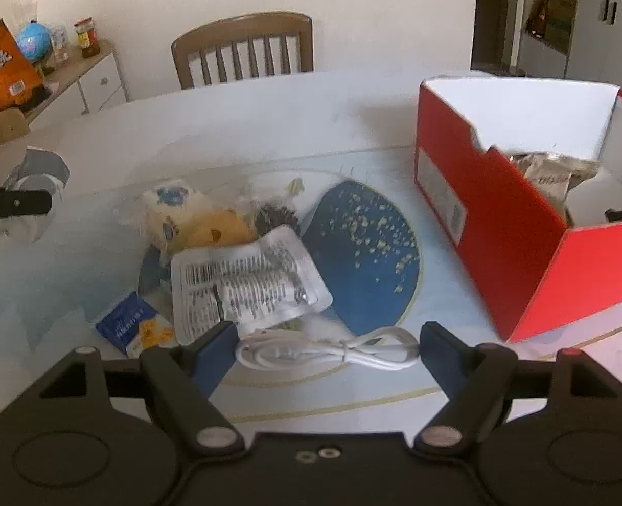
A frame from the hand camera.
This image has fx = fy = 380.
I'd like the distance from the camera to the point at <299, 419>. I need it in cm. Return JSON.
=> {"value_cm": 22.1}
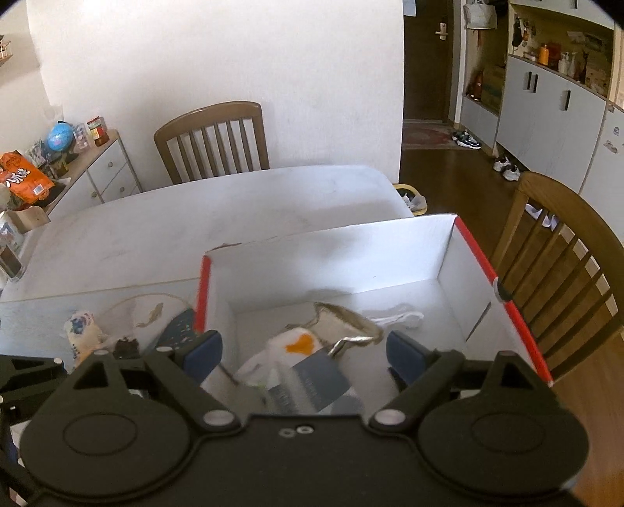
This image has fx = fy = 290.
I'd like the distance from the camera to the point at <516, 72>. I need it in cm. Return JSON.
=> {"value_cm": 133.4}
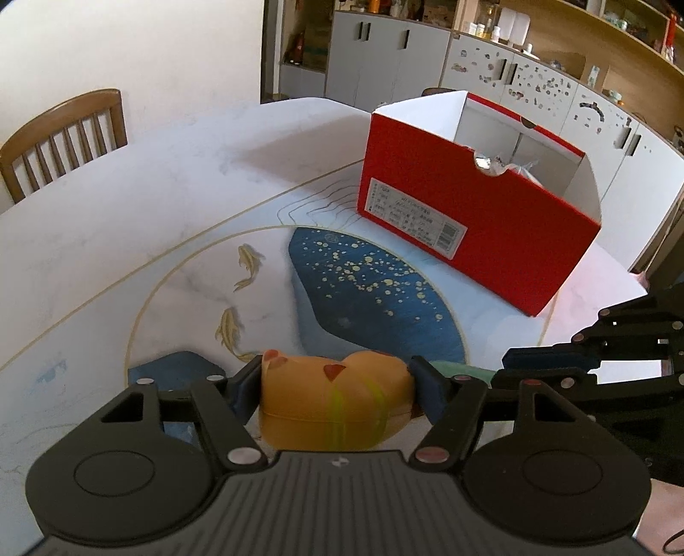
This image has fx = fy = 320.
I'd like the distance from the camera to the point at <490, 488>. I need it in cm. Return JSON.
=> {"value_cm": 4.7}
